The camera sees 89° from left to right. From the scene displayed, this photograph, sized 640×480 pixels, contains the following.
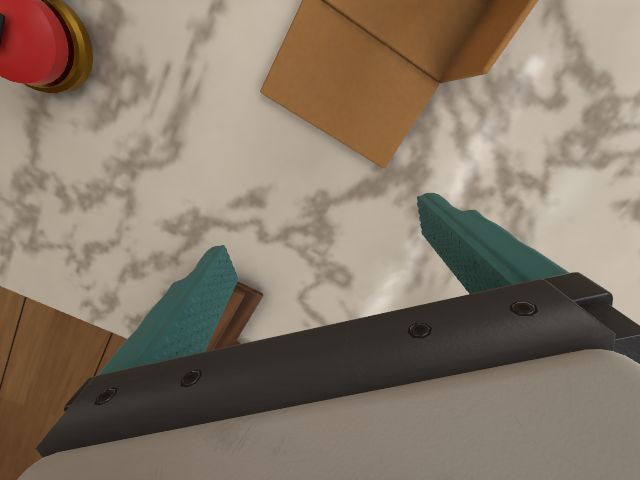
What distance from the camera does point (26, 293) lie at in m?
0.382

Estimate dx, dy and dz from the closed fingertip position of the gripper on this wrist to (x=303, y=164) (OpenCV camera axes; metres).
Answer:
(-0.018, -0.076, 0.141)

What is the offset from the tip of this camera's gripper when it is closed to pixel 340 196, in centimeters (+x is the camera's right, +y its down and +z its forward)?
(2.0, -4.6, 15.4)

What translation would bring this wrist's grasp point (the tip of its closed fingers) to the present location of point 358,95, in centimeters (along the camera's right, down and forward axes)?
(3.4, -13.3, 11.2)

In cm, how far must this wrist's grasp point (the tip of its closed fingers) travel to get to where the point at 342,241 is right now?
17.5

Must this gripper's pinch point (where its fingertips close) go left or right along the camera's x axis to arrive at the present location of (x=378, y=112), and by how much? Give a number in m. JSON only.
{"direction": "right", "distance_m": 0.053}

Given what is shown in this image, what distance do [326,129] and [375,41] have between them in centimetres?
8.4

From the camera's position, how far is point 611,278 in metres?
0.378

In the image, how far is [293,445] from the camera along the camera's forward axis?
50 millimetres

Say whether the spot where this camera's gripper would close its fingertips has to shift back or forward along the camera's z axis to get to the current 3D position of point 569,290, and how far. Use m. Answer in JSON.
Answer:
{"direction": "back", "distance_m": 0.107}

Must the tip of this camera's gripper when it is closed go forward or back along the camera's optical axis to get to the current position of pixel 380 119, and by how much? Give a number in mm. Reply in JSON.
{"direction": "forward", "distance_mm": 120}

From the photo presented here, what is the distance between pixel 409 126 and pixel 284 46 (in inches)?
5.28

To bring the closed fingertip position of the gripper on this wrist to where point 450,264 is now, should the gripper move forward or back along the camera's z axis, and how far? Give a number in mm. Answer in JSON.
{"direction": "back", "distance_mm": 43}

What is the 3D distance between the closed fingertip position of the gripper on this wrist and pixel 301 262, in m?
0.186

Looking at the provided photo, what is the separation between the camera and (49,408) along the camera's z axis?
5.555 feet

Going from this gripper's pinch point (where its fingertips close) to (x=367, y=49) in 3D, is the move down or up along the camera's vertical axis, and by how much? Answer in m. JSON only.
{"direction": "up", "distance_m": 0.167}

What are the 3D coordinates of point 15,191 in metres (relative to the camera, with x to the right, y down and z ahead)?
(-0.317, -0.050, 0.336)

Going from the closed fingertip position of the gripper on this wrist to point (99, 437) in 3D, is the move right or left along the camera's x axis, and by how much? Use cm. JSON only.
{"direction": "left", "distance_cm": 4.5}

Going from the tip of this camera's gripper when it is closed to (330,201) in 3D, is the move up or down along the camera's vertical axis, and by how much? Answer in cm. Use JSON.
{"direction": "up", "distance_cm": 4.1}

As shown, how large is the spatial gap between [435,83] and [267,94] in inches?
6.06
